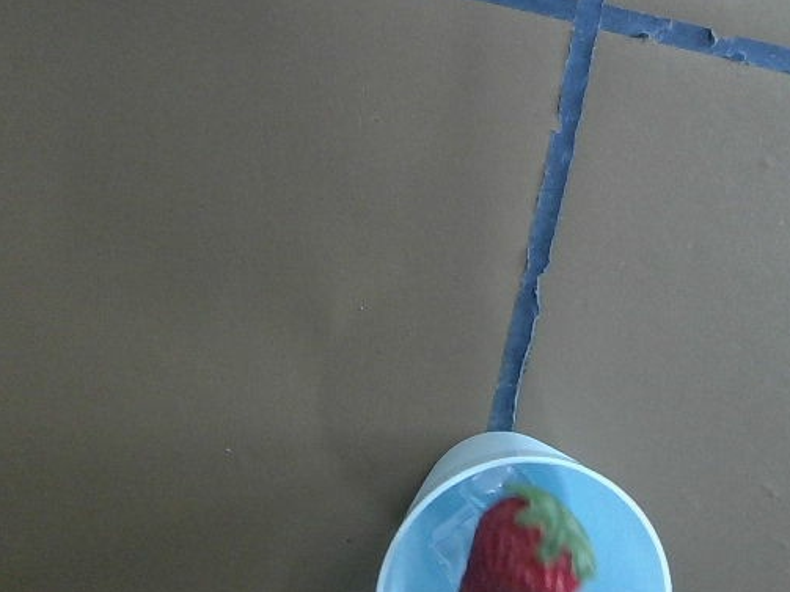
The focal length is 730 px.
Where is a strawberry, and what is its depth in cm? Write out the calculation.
Pixel: (533, 555)
Opposite edges: (473, 540), (592, 574)
Apparent size = √((592 - 473)² + (574 - 540)²) = 124 px
Physical size ≈ 3.8 cm
Distance = focal length · physical size / apparent size = 730 · 3.8 / 124 = 22.4 cm
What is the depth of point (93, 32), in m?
0.264
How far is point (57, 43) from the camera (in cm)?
26.3
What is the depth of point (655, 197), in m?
0.279
